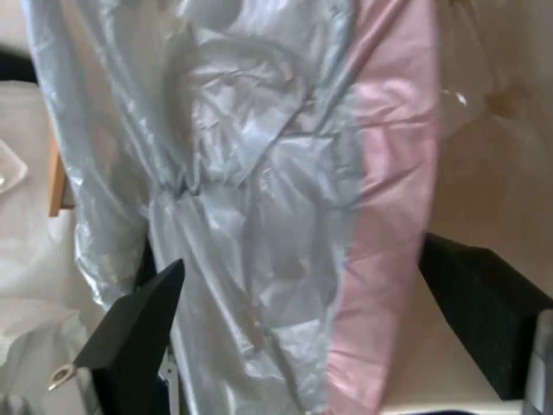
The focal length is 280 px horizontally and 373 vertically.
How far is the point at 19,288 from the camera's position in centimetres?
46.7

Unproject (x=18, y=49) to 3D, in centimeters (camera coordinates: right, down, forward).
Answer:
(-56.0, -25.7, 59.8)

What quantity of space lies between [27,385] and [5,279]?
0.514 ft

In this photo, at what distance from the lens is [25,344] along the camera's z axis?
39.6cm

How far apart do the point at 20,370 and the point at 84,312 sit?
107 mm

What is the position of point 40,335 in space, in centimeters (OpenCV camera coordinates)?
(-35.8, 14.4, 41.7)

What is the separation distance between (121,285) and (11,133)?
0.533m

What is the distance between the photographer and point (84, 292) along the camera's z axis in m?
0.510

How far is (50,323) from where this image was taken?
0.422 m

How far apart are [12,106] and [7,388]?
16.65 inches

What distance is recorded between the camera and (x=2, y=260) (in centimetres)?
47.3

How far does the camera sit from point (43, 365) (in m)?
0.413

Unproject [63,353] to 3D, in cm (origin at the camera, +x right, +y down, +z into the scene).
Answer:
(-33.7, 17.1, 43.5)

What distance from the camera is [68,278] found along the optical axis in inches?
19.80

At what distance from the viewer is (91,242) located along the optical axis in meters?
0.179

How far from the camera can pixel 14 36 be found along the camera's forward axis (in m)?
0.577

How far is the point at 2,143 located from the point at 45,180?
77 mm
